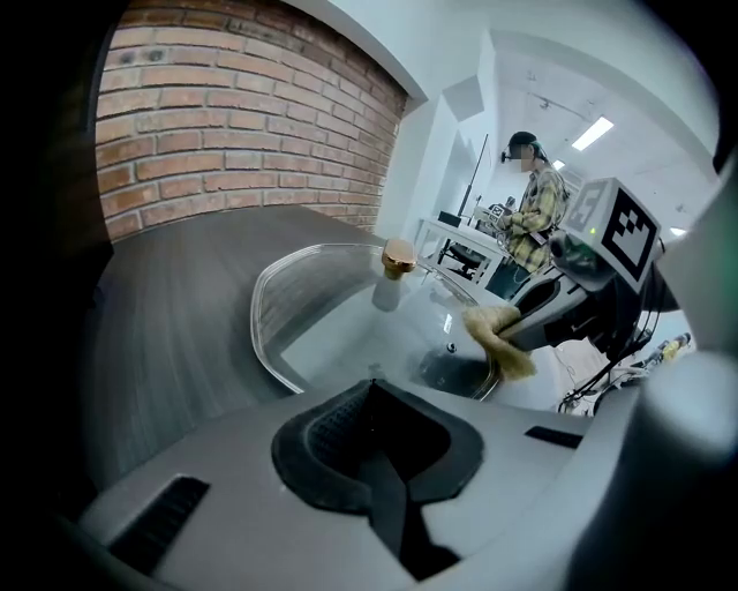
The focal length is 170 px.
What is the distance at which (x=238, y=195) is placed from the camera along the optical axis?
0.413 m

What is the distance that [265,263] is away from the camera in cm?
23.2

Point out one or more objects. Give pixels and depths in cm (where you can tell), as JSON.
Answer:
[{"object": "person", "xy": [534, 196]}, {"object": "knob", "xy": [398, 255], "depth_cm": 16.9}, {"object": "lid", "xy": [334, 312], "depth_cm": 18.3}, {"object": "scrubber", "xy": [499, 335], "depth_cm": 14.6}]

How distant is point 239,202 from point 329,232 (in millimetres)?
340

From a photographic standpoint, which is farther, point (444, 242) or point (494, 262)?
point (444, 242)

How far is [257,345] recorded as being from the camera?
0.416 ft

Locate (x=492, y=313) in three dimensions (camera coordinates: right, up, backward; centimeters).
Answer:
(12.3, -2.0, -15.3)

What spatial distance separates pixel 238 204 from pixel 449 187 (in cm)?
167.8

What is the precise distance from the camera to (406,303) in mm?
224

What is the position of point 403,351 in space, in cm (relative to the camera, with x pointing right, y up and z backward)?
(3.1, -5.5, -15.8)

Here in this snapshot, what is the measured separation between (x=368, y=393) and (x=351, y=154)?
88.7cm

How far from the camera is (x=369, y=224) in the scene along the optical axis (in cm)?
104.9

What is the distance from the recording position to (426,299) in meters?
0.240

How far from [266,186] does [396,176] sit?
0.728m

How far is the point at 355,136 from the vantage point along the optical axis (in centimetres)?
61.3

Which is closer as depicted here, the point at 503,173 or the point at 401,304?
the point at 401,304

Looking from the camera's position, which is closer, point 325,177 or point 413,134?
point 325,177

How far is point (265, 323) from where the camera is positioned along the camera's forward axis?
0.489 feet
